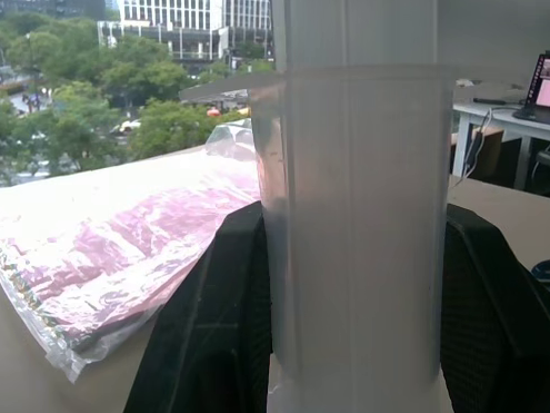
How far apart are the point at x=16, y=310 and the syringe barrel near x=356, y=197 in real space, point to point? 30.4 centimeters
Compute the norm of the vector from the point at x=396, y=188 to the point at x=363, y=111. 1.4 centimeters
Which has more distance from the camera: the point at x=16, y=310 or the syringe barrel near x=356, y=197? the point at x=16, y=310
Going by depth from the camera, is the point at x=73, y=404 the nearer one relative to the point at x=322, y=154? no
Which of the two, the point at x=529, y=117 or the point at x=441, y=81, is further from the camera? the point at x=529, y=117
Looking at this photo, what's the depth of the point at x=363, y=111? 7.0 centimeters
How much distance separates the camera from the point at x=396, y=188? 7.2 centimeters
